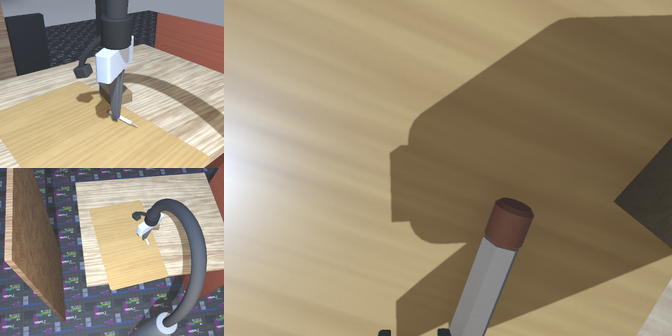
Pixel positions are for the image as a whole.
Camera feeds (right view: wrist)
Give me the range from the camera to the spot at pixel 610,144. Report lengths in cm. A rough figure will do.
11
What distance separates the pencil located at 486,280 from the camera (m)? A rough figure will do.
0.11
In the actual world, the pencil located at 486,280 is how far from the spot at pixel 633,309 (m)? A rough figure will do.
0.04
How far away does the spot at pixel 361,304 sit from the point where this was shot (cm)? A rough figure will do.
12
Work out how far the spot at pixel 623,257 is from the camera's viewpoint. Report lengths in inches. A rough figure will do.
5
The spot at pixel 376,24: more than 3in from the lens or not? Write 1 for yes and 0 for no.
1
